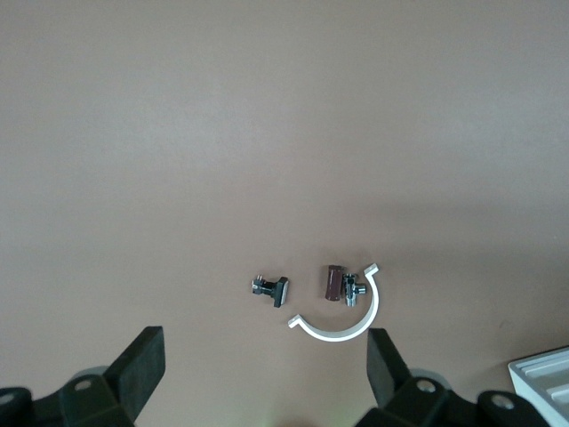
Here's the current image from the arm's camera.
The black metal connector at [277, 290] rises 3 centimeters from the table.
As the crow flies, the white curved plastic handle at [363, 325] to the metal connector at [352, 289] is 7 centimeters.
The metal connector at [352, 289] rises 2 centimeters from the table.
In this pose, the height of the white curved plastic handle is 2 centimeters.
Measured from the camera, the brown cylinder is 62 centimeters away.
